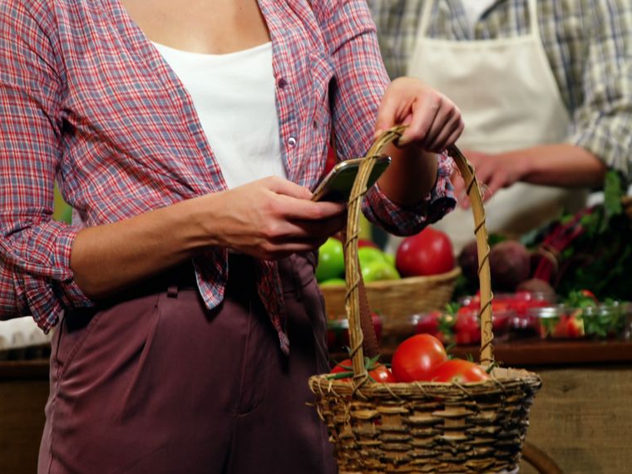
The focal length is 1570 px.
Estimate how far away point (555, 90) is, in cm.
310.0
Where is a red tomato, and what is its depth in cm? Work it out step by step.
Location: (372, 373)
Edges: (331, 369), (395, 377)
Span in pixels = √((395 − 331)² + (377 − 369)²) = 64 px
Actual span ≈ 6.7 cm
Distance = focal length × actual span / span in pixels = 1570 × 6.7 / 64 = 164.4 cm
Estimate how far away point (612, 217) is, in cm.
265.2
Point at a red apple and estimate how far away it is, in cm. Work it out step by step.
Location: (425, 254)
Edges: (396, 261), (451, 247)
Span in pixels = √((451 − 396)² + (261 − 247)²) = 57 px
Actual span ≈ 9.3 cm
Distance = focal length × actual span / span in pixels = 1570 × 9.3 / 57 = 256.2 cm
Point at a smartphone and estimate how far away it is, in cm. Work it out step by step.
Location: (348, 179)
Edges: (313, 196), (390, 158)
Span in pixels = √((390 − 313)² + (196 − 158)²) = 86 px
Actual span ≈ 8.8 cm
Distance = focal length × actual span / span in pixels = 1570 × 8.8 / 86 = 160.7 cm
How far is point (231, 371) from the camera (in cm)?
168.9
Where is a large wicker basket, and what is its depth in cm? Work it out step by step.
Location: (397, 294)
Edges: (325, 303), (454, 287)
Span in pixels = √((454 − 325)² + (303 − 287)²) = 130 px
Actual span ≈ 20.3 cm
Distance = focal length × actual span / span in pixels = 1570 × 20.3 / 130 = 245.2 cm
